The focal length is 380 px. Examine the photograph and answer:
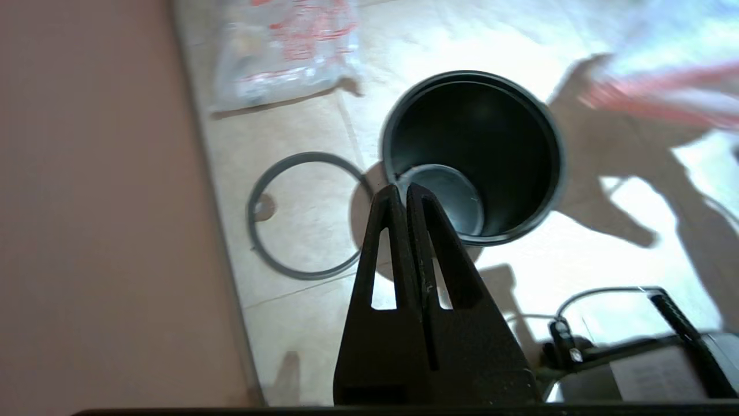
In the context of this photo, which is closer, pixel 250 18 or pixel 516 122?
pixel 516 122

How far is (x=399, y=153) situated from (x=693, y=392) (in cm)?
49.5

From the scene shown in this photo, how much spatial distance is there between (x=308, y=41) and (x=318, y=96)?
0.383 ft

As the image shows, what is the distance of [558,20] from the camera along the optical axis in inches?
36.34

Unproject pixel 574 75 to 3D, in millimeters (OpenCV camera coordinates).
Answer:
(483, -328, 882)

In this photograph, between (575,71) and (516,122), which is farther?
(575,71)

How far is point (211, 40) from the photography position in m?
0.868

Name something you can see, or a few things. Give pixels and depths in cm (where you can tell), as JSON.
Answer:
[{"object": "full bag", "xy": [285, 52], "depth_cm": 82.6}, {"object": "ring", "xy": [309, 216]}, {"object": "bin", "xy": [473, 156], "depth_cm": 72.7}]

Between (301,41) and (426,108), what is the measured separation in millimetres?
405

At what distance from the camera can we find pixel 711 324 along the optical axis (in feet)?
2.371

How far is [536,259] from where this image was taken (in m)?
0.758

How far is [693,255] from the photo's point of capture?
760mm

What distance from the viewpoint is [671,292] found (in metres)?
0.737

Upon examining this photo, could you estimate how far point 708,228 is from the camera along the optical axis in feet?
2.565

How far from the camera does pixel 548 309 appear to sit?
73.2 cm

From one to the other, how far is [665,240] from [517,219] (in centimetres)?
43.2

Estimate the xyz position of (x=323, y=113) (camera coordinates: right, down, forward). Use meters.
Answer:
(-0.110, -0.228, 0.852)
